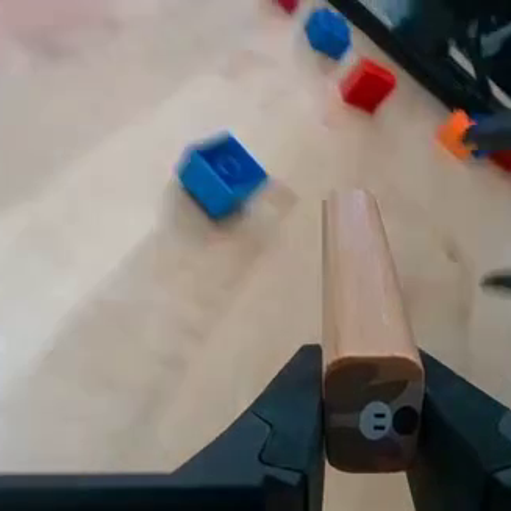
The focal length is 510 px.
(1) If a crop box centered on the plain wooden bar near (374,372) were slid until it was centered on the small blue block near (221,174), would it slide left or right?
Solution: left
(2) Suppose the robot wants the plain wooden bar to leave its view as fast as possible. Should it rotate the camera left or right?
Solution: left
(3) Using screen coordinates where y increases downward, is the dy needed to move a cursor from the plain wooden bar to the small blue block near (221,174) positive or negative?
Solution: negative
